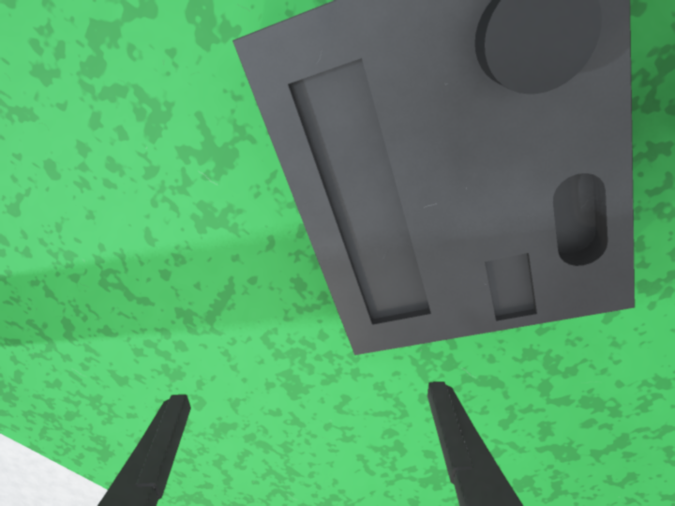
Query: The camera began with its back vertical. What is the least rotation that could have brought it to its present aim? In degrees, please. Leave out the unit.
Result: 61
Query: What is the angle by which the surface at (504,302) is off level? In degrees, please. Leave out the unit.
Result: 0
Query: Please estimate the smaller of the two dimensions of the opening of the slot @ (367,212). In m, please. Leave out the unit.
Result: 0.030
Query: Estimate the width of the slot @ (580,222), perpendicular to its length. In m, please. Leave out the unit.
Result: 0.020
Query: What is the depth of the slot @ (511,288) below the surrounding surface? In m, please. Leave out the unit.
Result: 0.004
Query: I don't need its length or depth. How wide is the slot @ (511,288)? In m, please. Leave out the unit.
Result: 0.019
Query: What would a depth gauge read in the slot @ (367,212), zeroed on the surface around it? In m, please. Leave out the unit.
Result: 0.005
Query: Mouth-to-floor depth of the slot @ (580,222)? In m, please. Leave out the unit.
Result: 0.012
